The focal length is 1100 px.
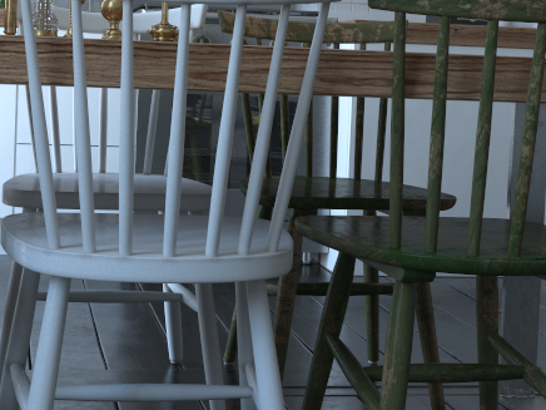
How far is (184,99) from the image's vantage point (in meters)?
1.36

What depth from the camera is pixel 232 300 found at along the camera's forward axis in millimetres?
3355

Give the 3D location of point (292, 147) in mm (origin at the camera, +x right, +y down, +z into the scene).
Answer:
(25, -77, 1474)

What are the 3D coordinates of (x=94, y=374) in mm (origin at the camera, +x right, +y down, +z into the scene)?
(-398, 375, 2467)

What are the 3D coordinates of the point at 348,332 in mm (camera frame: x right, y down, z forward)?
(200, 339, 3015)

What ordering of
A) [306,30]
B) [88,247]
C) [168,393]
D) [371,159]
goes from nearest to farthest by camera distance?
[88,247] → [168,393] → [306,30] → [371,159]

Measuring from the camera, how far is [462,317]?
10.8 feet

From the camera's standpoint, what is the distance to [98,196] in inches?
83.2

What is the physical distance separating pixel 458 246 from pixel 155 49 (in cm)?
53

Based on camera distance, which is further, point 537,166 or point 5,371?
point 537,166

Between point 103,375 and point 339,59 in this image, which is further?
point 103,375

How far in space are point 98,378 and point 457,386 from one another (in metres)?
0.80

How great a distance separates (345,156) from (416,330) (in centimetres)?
88

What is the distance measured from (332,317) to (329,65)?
21.1 inches

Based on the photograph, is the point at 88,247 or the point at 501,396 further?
the point at 501,396

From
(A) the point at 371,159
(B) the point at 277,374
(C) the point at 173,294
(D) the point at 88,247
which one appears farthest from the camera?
(A) the point at 371,159

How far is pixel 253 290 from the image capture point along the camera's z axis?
5.05 feet

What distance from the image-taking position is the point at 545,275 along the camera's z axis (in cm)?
157

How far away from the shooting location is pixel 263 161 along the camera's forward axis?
4.70 ft

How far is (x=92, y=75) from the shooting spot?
4.68 ft

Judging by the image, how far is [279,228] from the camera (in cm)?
150

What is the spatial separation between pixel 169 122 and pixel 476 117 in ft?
3.46

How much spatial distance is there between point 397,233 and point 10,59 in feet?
1.94
